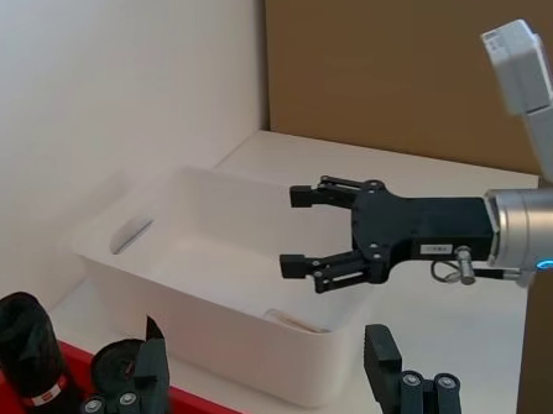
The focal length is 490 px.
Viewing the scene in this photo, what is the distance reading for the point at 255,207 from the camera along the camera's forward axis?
0.59 metres

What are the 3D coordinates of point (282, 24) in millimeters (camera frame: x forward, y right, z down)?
(827, 10, -314)

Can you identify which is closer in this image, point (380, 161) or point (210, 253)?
point (210, 253)

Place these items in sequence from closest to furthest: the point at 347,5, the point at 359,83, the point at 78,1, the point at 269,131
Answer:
the point at 78,1 < the point at 347,5 < the point at 359,83 < the point at 269,131

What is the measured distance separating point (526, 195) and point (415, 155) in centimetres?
50.9

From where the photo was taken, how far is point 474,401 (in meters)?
0.46

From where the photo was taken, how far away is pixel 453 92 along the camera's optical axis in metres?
0.76

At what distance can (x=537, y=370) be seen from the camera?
0.98 meters

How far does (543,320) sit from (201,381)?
2.326 ft

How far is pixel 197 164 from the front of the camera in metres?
0.79

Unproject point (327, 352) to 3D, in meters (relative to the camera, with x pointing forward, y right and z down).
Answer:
(0.392, 0.039, 0.115)

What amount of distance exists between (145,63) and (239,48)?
242 mm

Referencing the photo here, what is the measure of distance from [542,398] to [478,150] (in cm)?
55.9

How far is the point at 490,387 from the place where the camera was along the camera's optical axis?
46.7 centimetres

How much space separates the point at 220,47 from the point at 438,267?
0.47 m

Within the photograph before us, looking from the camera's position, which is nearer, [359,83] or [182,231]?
[182,231]

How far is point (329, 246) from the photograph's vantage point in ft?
1.87

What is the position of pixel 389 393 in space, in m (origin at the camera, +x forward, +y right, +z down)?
(0.157, 0.035, 0.058)

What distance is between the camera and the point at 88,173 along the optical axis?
22.69 inches

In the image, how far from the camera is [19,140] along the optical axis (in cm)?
47.8

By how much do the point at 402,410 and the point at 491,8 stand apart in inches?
26.90

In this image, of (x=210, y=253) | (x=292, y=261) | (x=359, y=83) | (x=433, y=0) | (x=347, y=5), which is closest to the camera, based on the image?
(x=292, y=261)

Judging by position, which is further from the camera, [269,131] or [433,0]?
[269,131]
